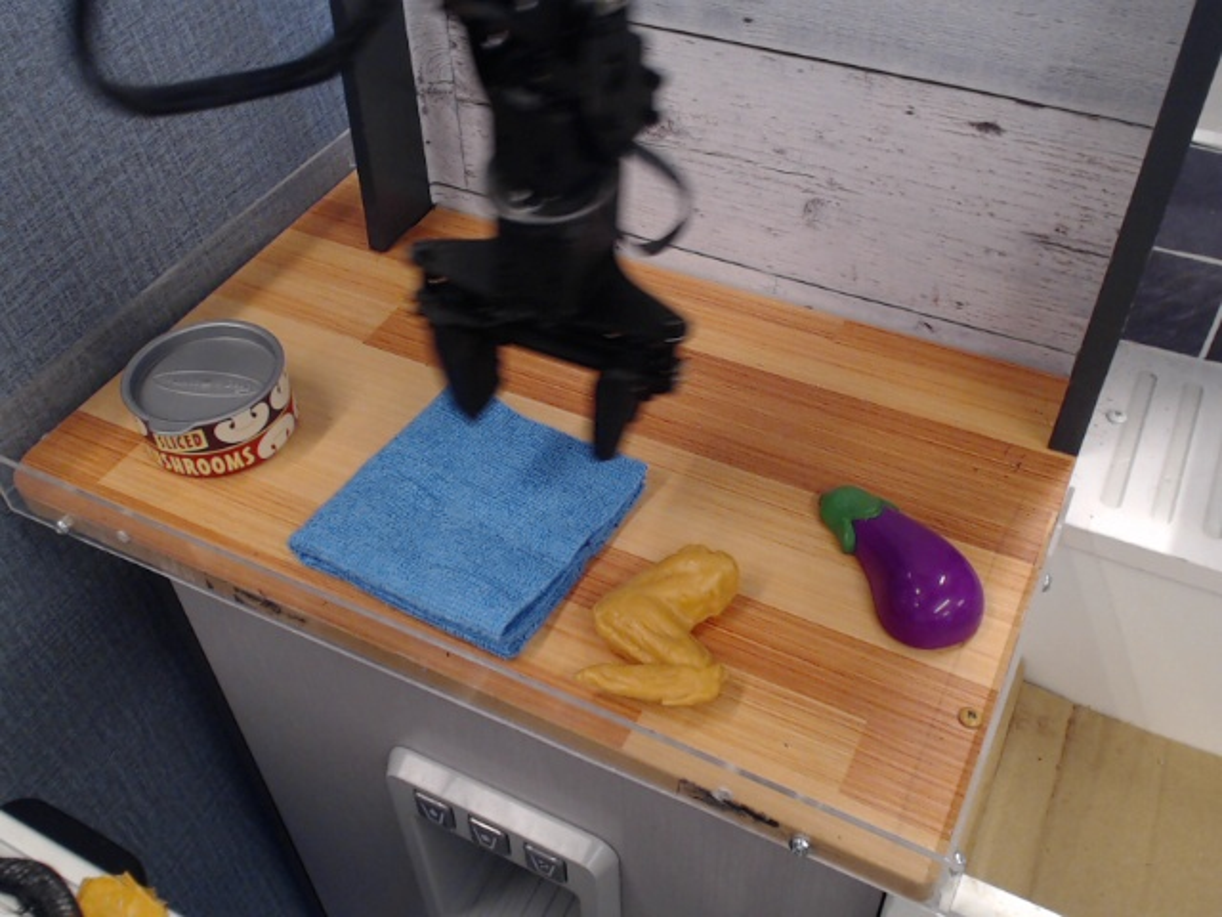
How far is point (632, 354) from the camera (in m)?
0.394
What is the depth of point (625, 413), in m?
0.410
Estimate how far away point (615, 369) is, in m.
0.394
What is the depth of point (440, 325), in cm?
40.9
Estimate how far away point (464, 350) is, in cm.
41.9
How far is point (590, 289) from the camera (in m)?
0.393
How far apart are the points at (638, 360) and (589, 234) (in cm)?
4.6
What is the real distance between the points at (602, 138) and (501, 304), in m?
0.094
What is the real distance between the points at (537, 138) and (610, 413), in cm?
11.0
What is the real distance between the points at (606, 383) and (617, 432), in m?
0.026
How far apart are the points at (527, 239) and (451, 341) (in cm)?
6.1
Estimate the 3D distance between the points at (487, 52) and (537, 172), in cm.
3.7
